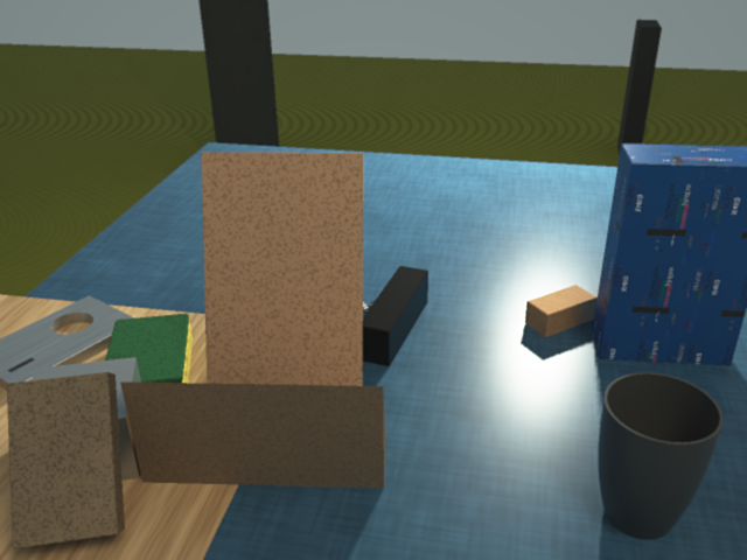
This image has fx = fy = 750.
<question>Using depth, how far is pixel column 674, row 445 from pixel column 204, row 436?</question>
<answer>27.1cm</answer>
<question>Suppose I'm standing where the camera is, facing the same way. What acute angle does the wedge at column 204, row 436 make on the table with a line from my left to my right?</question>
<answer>3°</answer>
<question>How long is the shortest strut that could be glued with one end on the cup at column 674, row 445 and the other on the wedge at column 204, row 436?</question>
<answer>12.5cm</answer>
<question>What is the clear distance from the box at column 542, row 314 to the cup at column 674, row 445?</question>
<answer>16.4cm</answer>
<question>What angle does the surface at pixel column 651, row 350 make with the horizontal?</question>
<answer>90°</answer>
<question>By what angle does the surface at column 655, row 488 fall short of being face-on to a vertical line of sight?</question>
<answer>85°</answer>
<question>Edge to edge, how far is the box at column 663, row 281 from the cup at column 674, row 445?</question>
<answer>13.0cm</answer>
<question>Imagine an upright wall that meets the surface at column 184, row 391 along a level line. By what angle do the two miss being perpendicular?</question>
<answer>90°</answer>
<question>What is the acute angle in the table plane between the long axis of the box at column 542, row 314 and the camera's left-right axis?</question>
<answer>30°</answer>
